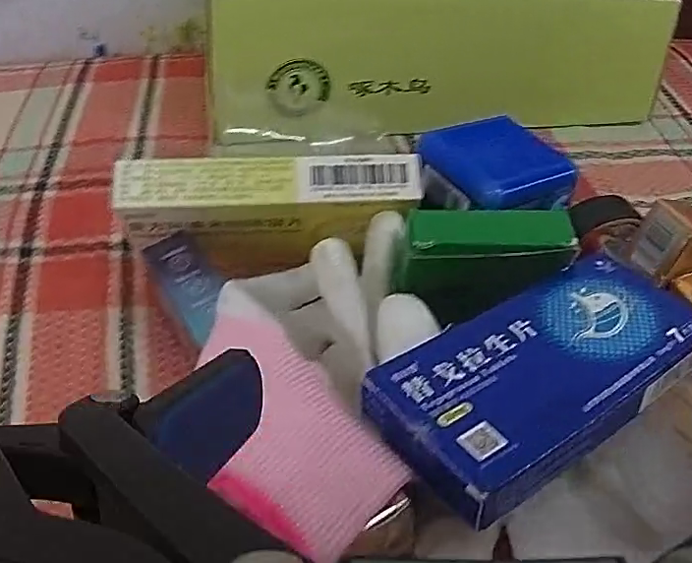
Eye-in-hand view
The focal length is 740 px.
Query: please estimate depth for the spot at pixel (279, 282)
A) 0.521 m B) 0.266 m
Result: B
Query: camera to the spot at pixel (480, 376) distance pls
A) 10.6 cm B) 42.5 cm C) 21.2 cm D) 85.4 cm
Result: C
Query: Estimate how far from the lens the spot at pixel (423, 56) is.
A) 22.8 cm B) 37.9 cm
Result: B
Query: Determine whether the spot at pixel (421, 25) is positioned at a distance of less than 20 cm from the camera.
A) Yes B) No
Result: B
